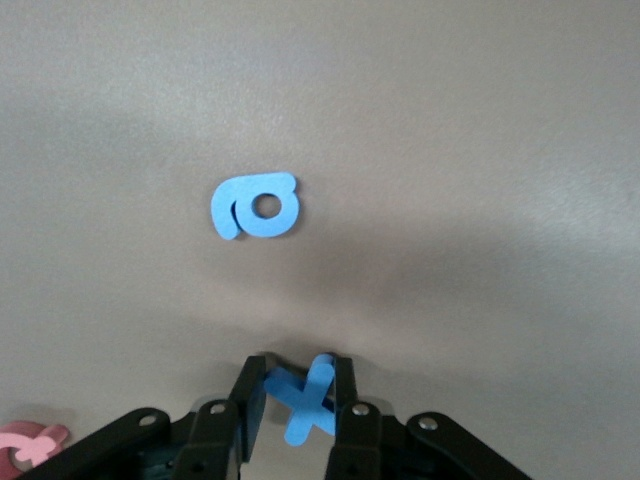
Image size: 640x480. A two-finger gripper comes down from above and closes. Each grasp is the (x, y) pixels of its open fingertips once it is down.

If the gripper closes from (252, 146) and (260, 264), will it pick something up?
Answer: Yes

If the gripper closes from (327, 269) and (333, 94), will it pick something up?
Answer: No

